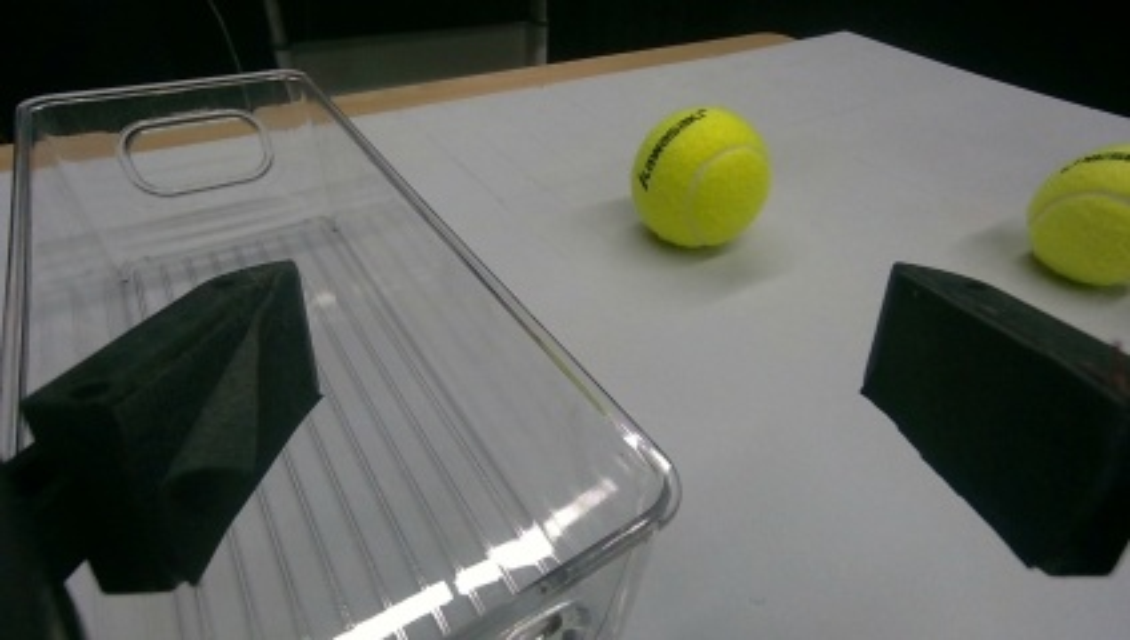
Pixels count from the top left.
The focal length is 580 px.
Input: Width of the tennis ball at 699,169 greater than 5 centimeters?
Output: Yes.
